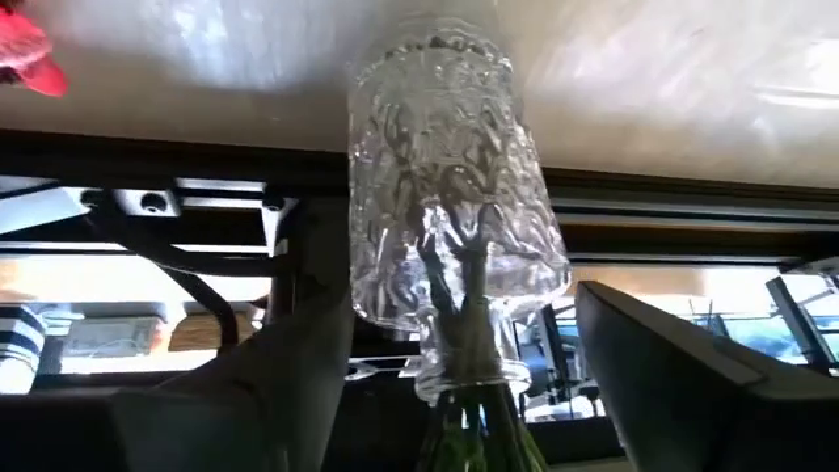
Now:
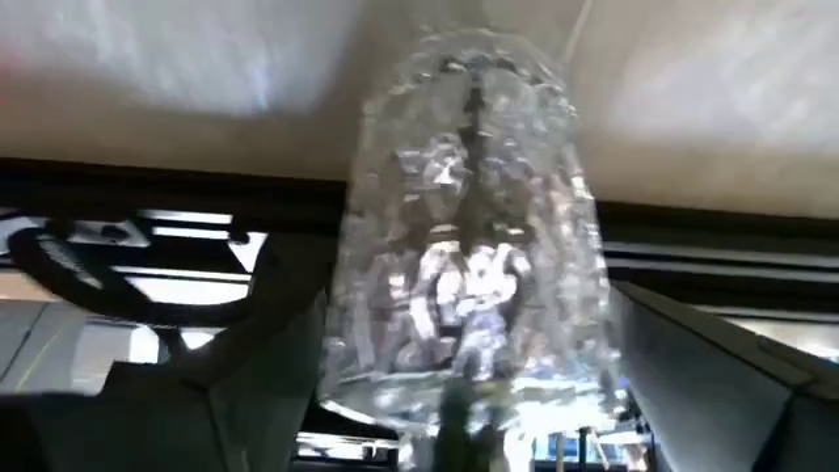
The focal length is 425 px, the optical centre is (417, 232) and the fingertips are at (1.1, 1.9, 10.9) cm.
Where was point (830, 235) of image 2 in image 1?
[711, 192]
